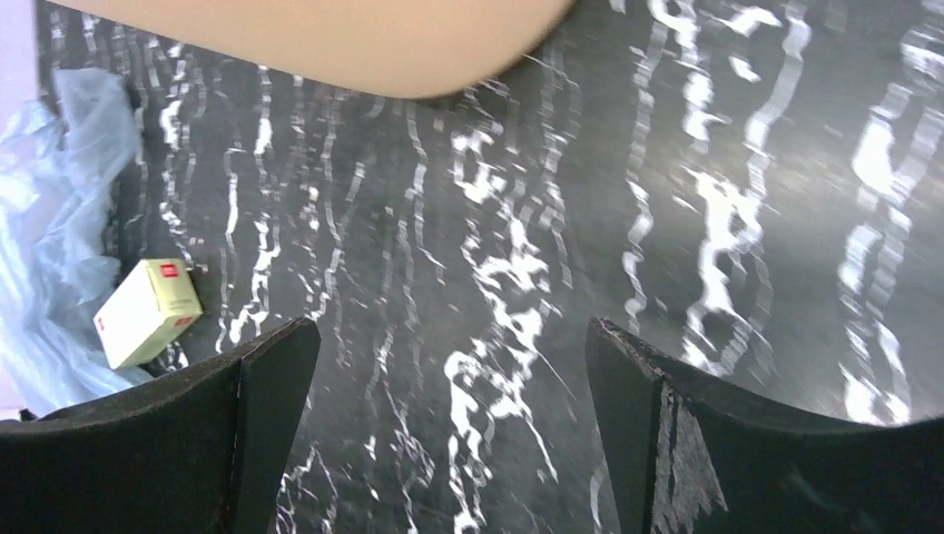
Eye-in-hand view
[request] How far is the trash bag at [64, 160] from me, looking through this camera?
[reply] 46.0 cm
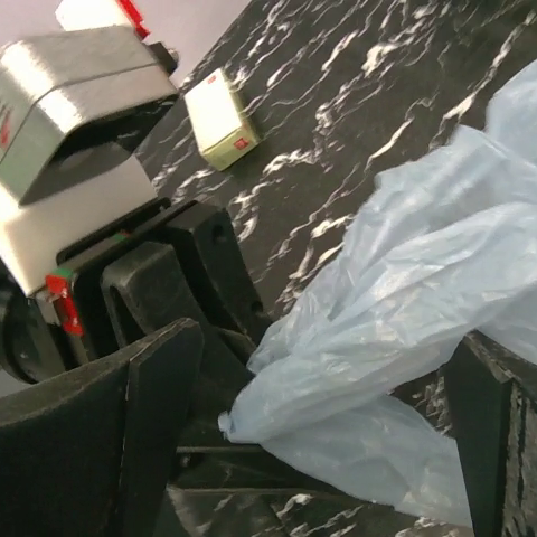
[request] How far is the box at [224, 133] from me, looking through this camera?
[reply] 50.8 cm
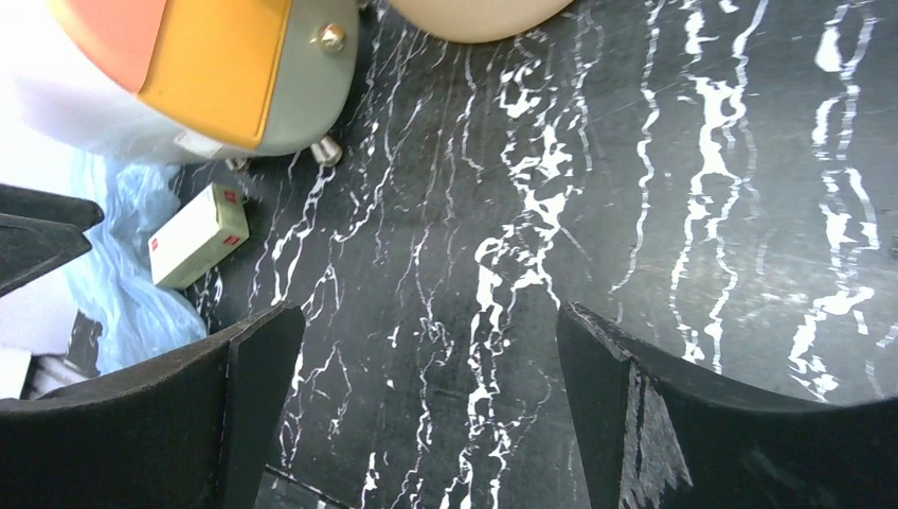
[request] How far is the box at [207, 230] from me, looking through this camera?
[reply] 43.6 cm
